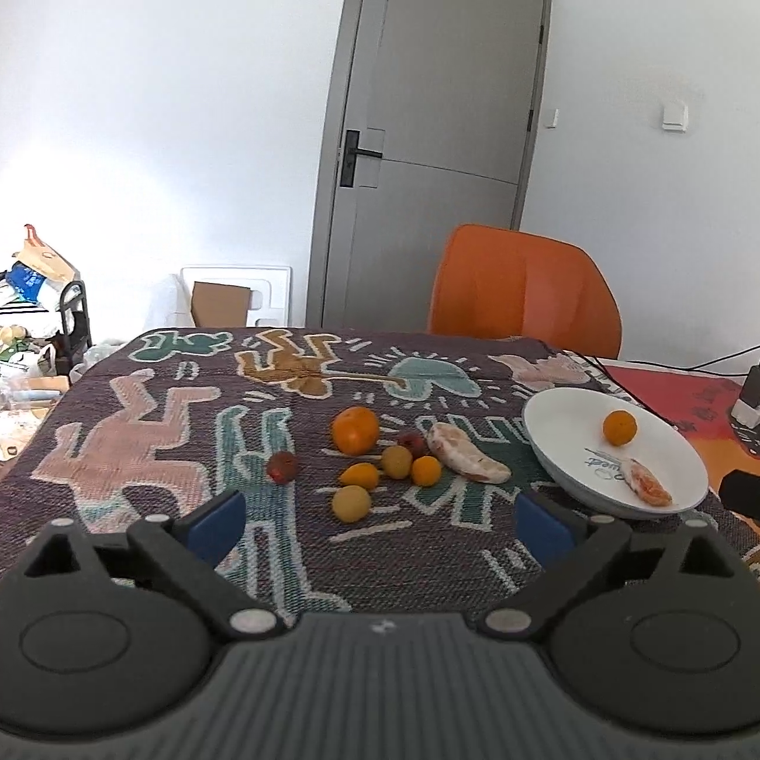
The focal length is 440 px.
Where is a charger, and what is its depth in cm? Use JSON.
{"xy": [756, 393], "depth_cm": 54.3}
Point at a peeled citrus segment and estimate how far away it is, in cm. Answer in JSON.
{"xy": [647, 489], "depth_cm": 34.0}
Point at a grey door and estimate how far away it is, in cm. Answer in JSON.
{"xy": [434, 147], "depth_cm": 156.3}
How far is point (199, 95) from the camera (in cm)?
128.5
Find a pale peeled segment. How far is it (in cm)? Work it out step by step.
Position in the image: (466, 460)
Opposite edges: (429, 428), (498, 484)
Span in pixels = √((498 - 429)² + (484 - 428)²) = 89 px
Real span ≈ 7.9 cm
Depth = focal length · real span / span in pixels = 440 · 7.9 / 89 = 39.1 cm
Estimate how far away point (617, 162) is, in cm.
113.1
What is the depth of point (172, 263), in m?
1.58
